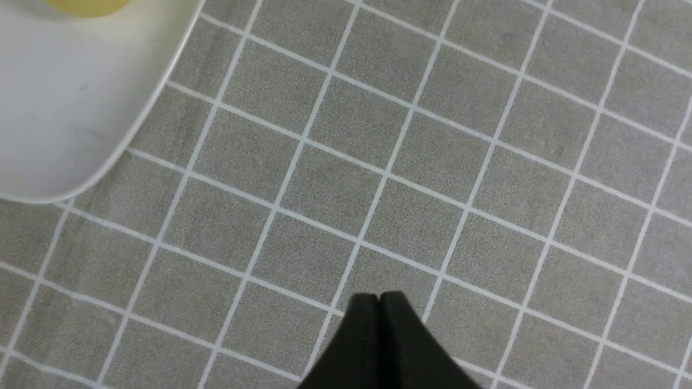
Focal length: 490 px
- What's the distance from my viewpoint to the surface at [365, 275]?
[A] 27 centimetres
[B] 58 centimetres
- [A]
- Looking at this photo, what's the depth of the surface at [470, 47]?
[A] 16 centimetres
[B] 28 centimetres
- [B]
- How much is the distance from the surface at [146, 130] to the surface at [650, 264]?
[A] 29 centimetres
[B] 84 centimetres
[C] 143 centimetres
[D] 49 centimetres
- [A]
- Camera-to-surface at [493, 78] range?
[A] 7 centimetres
[B] 18 centimetres
[C] 28 centimetres
[D] 11 centimetres
- [C]
